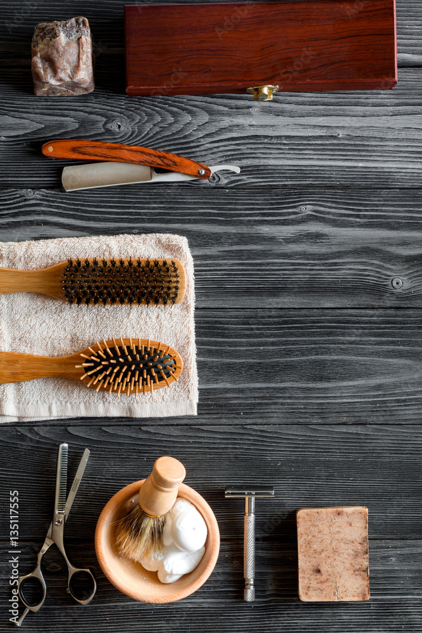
How long do you think the safety razor at 248,532 is? Round it. -> About 0.10 m.
Tell me the width of the wooden shaving bowl at 134,570 in the real world. Round it. -> The wooden shaving bowl at 134,570: about 0.10 m.
If you measured the scissor handle ring at 40,583 with a tape, what would you get along its longest side? Round it. -> I'd guess 0.04 m.
